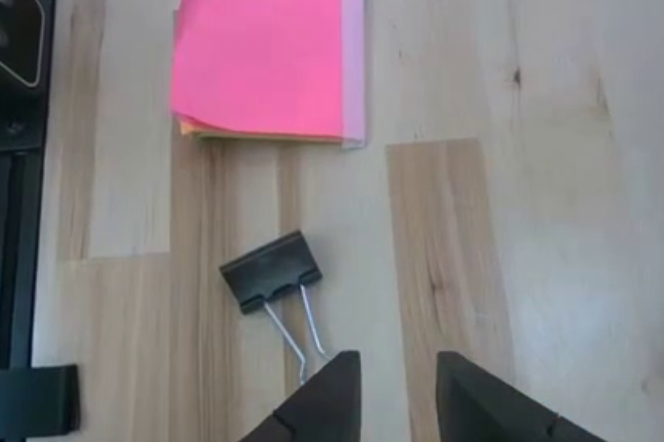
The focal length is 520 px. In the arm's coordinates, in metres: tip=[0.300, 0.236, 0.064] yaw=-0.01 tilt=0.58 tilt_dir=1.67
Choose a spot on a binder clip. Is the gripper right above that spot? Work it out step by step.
Binder clip: pixel (268, 273)
Spot straight below the gripper: (395, 379)
Gap right in the picture ≈ -0.045 m
Gap up in the picture ≈ 0.038 m
Picture right, in the arm's axes = (cos(yaw), sin(yaw)) = (cos(-0.01), sin(-0.01)) = (1.000, -0.010)
Picture up, in the arm's axes = (-sin(yaw), cos(yaw)) = (0.010, 1.000)
Move = gap right × picture right + gap up × picture up = -0.045 × (1.000, -0.010) + 0.038 × (0.010, 1.000) = (-0.045, 0.038) m
Goal = tip + move = (0.300, 0.236) + (-0.045, 0.038) = (0.255, 0.274) m
Length of the move = √((-0.045)² + 0.038²) = 0.059 m
Lined up (within 0.02 m)? 0.059 ≥ 0.02, so no
